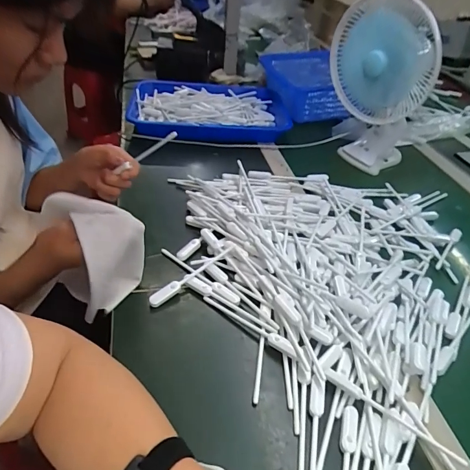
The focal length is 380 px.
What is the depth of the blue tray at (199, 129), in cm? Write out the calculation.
Edges: (125, 111), (292, 121)
Physical size ≈ 41.7 cm
Size in the image = sqrt((292 - 125)^2 + (121 - 111)^2) = 167 px
Distance = focal length * physical size / size in the image = 380 * 41.7 / 167 = 94.9 cm
